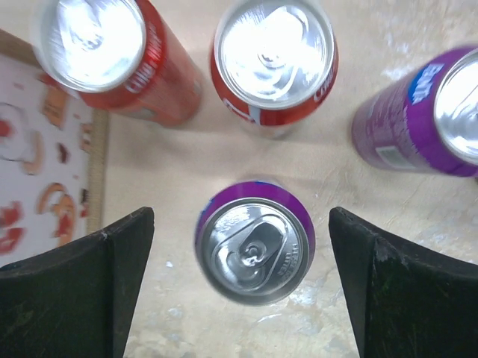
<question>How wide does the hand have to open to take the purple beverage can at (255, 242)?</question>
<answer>60 mm</answer>
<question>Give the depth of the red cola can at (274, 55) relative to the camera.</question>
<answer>133 mm</answer>
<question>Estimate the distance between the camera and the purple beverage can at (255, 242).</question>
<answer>140 mm</answer>
